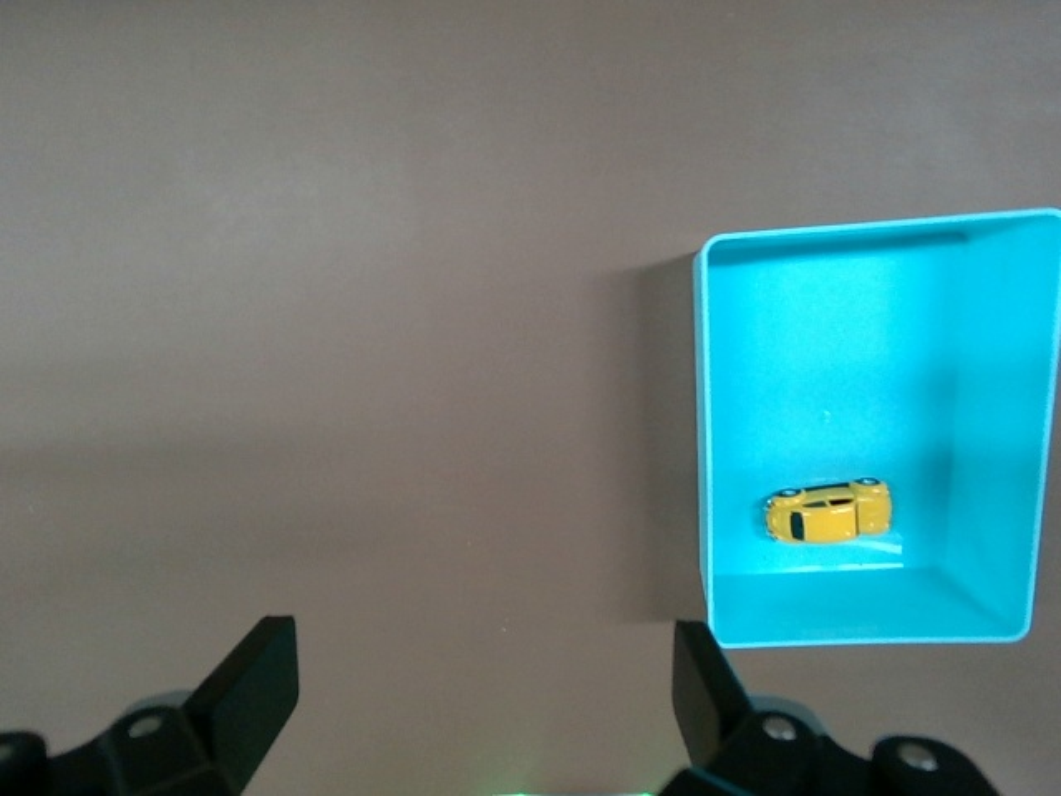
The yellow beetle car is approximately 5cm in width.
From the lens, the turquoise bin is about 54cm away.
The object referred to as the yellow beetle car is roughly 11cm long.
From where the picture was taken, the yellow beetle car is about 54cm away.
